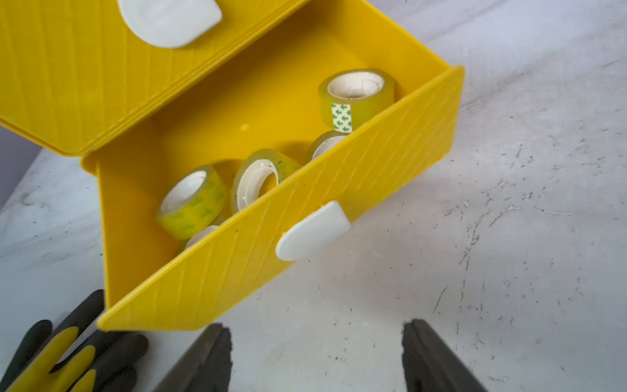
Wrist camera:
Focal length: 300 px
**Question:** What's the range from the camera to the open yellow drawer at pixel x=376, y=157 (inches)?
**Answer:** about 5.4 inches

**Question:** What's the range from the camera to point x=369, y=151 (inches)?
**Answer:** about 5.1 inches

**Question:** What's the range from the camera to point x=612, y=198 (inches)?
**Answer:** about 8.1 inches

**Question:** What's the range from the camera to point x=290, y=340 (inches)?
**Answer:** about 9.5 inches

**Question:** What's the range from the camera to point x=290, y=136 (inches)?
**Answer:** about 8.3 inches

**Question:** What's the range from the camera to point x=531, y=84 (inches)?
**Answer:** about 10.1 inches

